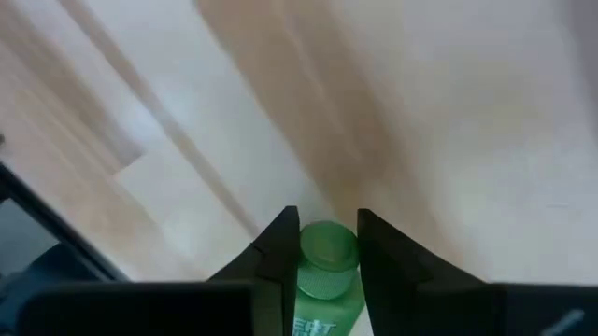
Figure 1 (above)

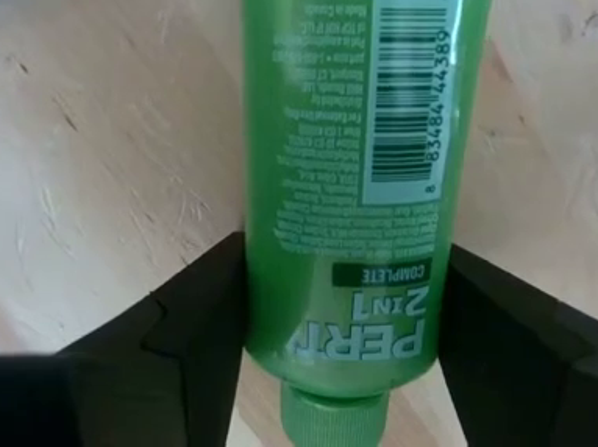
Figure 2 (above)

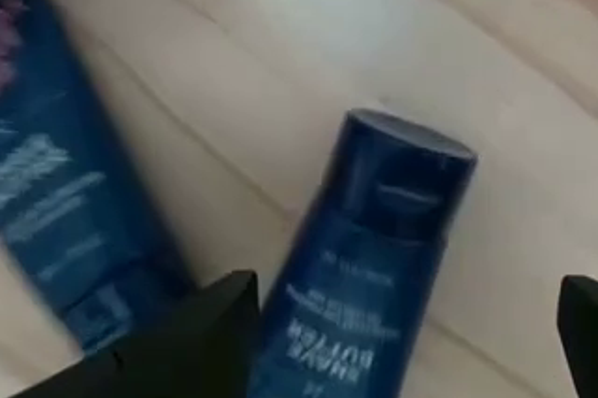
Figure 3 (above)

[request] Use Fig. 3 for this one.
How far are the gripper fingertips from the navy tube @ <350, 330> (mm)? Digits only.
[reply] 14
